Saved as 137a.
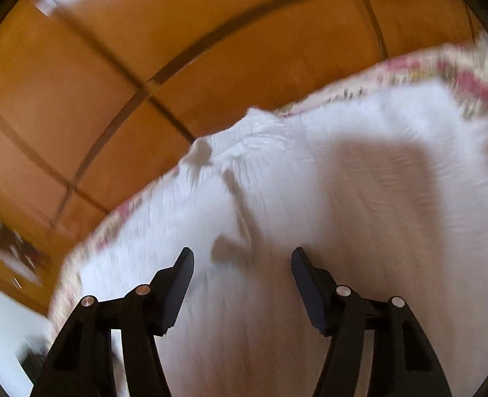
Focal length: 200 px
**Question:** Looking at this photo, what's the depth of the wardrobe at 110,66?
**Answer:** About 0.220 m.

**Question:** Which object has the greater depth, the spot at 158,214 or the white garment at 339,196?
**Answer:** The spot at 158,214.

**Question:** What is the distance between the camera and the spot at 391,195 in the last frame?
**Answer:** About 0.109 m.

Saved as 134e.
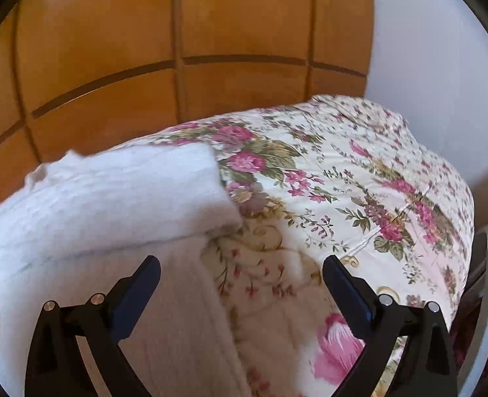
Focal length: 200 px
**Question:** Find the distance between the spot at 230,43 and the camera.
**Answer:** About 0.364 m.

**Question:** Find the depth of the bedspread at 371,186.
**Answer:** About 0.256 m.

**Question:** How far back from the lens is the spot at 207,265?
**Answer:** About 0.160 m.

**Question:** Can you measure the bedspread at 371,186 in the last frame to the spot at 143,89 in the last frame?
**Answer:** About 0.473 m.

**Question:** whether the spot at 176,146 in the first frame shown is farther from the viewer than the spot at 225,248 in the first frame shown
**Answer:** Yes.

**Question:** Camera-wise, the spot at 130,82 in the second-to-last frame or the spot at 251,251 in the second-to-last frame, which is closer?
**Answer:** The spot at 251,251 in the second-to-last frame.

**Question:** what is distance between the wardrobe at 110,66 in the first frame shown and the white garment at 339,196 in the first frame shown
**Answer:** About 0.369 m.

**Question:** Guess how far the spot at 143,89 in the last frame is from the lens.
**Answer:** About 0.347 m.

